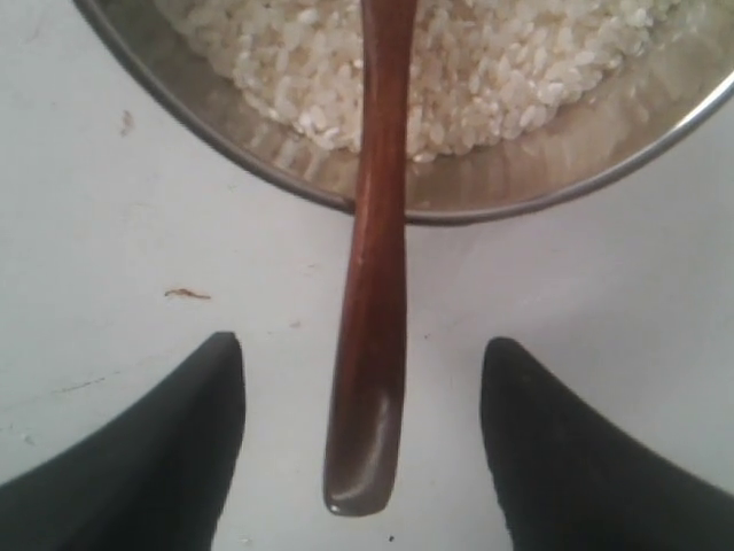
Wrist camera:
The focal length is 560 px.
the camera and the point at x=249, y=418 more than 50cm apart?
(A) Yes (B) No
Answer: B
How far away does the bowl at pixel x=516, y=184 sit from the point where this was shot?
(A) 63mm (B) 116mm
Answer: B
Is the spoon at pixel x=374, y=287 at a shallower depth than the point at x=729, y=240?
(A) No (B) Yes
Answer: B
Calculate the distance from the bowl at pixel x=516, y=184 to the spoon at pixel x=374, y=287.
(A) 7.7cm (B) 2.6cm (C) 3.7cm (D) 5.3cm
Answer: C
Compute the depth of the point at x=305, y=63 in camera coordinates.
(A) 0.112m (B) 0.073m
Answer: A
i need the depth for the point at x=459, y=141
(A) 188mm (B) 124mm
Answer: B
